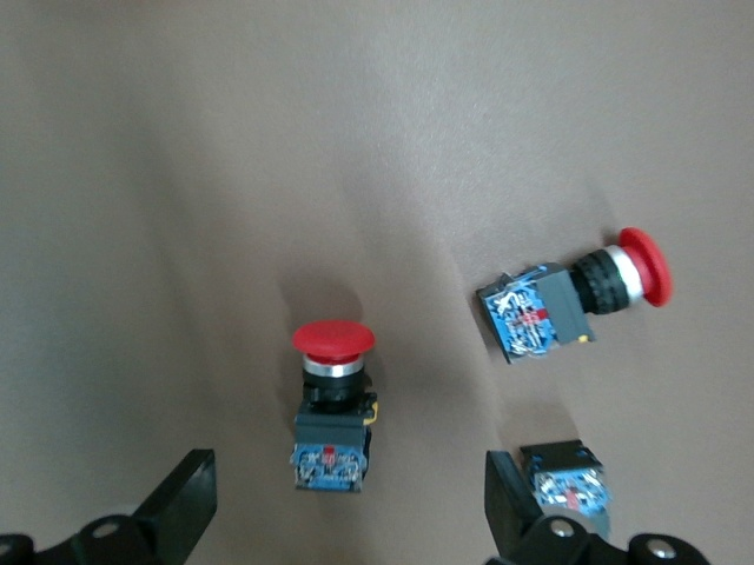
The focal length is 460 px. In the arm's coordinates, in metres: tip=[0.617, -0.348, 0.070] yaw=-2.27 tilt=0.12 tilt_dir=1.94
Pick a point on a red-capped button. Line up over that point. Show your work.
Red-capped button: at (332, 406)
Going straight down, the gripper lands at: (366, 390)
Error right in the picture ≈ -0.014 m
Error up in the picture ≈ -0.003 m
Picture right, in the arm's axes = (cos(yaw), sin(yaw)) = (cos(-2.27), sin(-2.27)) = (-0.644, -0.765)
Picture up, in the arm's axes = (-sin(yaw), cos(yaw)) = (0.765, -0.644)
Move = error right × picture right + error up × picture up = -0.014 × (-0.644, -0.765) + (-0.003) × (0.765, -0.644) = (0.007, 0.013) m
Goal = tip + move = (0.617, -0.348) + (0.007, 0.013) = (0.624, -0.335) m
Distance to move = √(0.007² + 0.013²) = 0.015 m
Lined up to begin with (within 0.02 m)? 0.015 < 0.02, so yes
